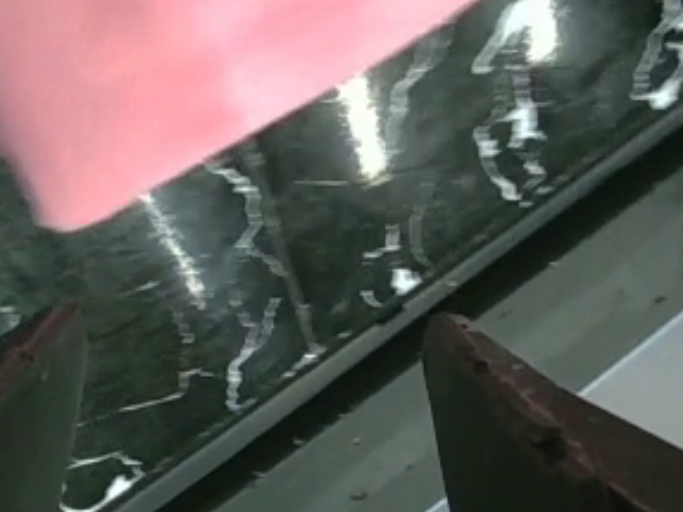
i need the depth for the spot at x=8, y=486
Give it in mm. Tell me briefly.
It's roughly 108 mm from the lens.
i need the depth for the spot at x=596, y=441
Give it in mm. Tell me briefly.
It's roughly 96 mm from the lens.
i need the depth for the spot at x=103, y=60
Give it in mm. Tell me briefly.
It's roughly 120 mm from the lens.
